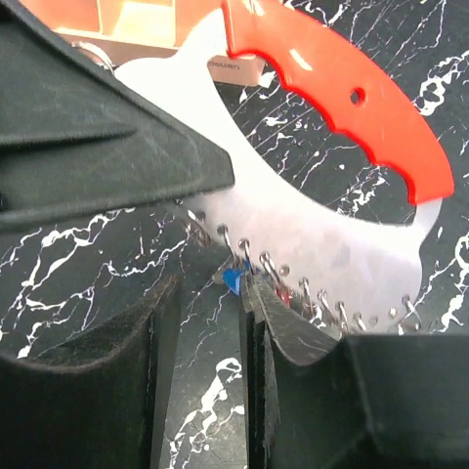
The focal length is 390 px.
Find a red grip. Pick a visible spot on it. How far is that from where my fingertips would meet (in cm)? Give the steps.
Where the fingertips would meet: pixel (209, 281), depth ≈ 14.9 cm
Red grip: pixel (362, 105), depth ≈ 14.2 cm
Ahead = object depth − fingertip depth = 14.2 − 14.9 = -0.7 cm
Right of the fingertips ≈ 5.7 cm
Down from the fingertips ≈ -6.6 cm
Straight-line distance = √(ahead² + right² + down²) = √((-0.7)² + 5.7² + (-6.6)²) = 8.7 cm
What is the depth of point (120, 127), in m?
0.118
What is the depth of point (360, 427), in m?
0.035
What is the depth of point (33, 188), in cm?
11.3
